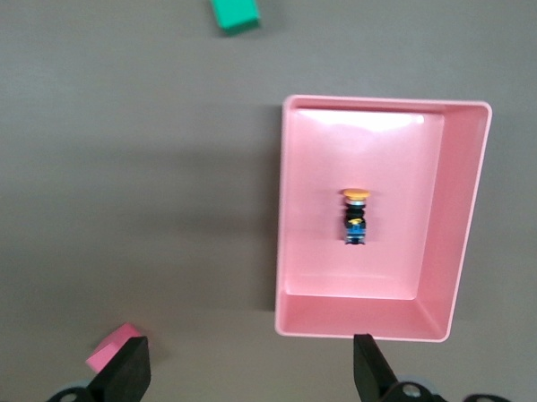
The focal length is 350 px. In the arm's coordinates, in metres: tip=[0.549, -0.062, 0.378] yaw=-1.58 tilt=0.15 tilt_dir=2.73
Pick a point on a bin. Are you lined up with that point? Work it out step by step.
Bin: pixel (372, 318)
Going straight down, the gripper lands at: (279, 190)
Error right in the image ≈ 0.142 m
Error up in the image ≈ -0.189 m
Image right, in the arm's axes = (cos(yaw), sin(yaw)) = (cos(-1.58), sin(-1.58)) = (-0.009, -1.000)
Image up, in the arm's axes = (-sin(yaw), cos(yaw)) = (1.000, -0.009)
Move = error right · image right + error up · image up = 0.142 · (-0.009, -1.000) + (-0.189) · (1.000, -0.009) = (-0.190, -0.140) m
Target = tip + move = (0.549, -0.062) + (-0.190, -0.140) = (0.359, -0.202) m
Length of the move = √((-0.190)² + (-0.140)²) = 0.236 m
Lined up (within 0.02 m)? 0.236 ≥ 0.02, so no
